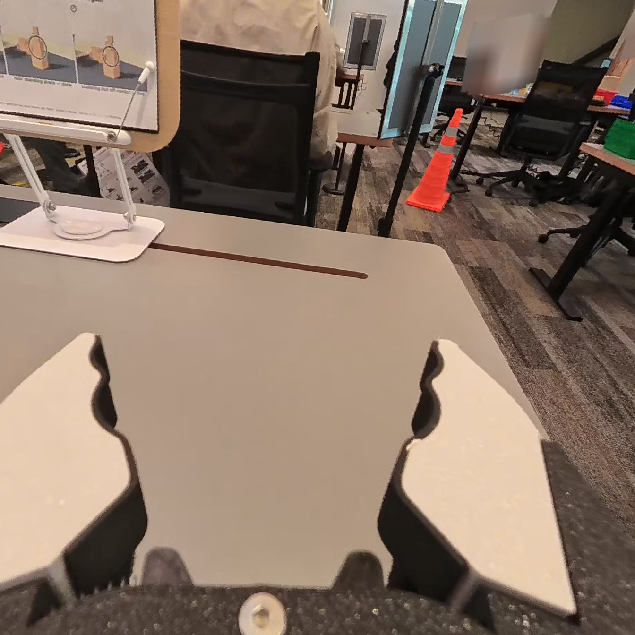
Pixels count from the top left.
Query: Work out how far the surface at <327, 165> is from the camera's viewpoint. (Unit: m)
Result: 1.361
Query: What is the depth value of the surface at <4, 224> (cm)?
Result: 56.6
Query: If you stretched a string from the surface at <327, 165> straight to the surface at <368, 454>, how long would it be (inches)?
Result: 47.3
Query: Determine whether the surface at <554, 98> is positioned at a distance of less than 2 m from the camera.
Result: no
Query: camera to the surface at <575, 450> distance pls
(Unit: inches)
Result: 56.7
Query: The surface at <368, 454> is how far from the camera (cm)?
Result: 32.8
